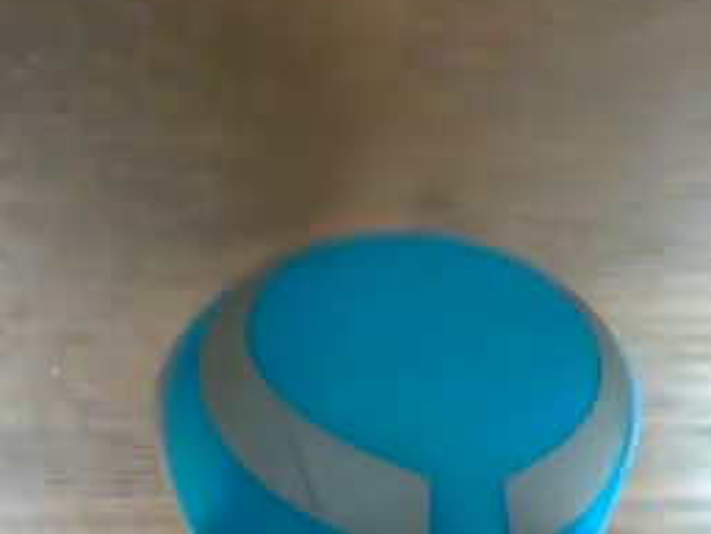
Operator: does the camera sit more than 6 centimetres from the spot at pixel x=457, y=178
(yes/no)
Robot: yes
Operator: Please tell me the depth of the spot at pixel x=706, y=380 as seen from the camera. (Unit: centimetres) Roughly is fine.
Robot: about 16 centimetres
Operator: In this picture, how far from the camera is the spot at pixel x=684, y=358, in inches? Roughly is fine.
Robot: about 6 inches
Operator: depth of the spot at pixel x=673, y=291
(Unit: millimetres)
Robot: about 152 millimetres
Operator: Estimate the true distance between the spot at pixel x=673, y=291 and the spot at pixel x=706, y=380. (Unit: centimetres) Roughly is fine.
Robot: about 2 centimetres
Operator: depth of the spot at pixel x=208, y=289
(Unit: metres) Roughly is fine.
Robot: about 0.15 metres
